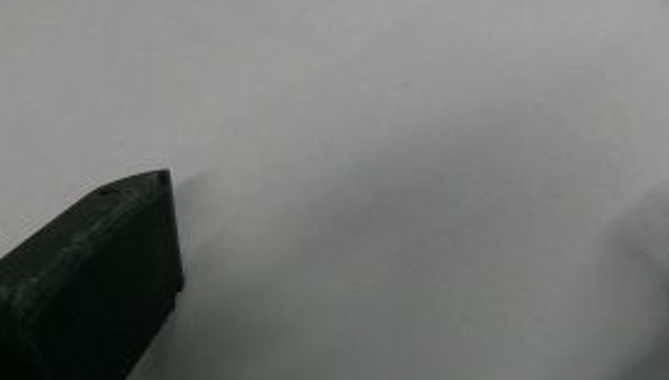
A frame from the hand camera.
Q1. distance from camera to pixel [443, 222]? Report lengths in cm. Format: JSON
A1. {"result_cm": 10.3}

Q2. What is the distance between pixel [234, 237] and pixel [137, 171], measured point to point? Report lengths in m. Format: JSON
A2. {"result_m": 0.025}

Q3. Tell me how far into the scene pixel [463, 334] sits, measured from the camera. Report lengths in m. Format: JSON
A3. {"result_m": 0.095}

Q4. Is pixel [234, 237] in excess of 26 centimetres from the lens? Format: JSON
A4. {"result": false}

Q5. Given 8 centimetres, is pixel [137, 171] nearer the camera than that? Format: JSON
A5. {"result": false}

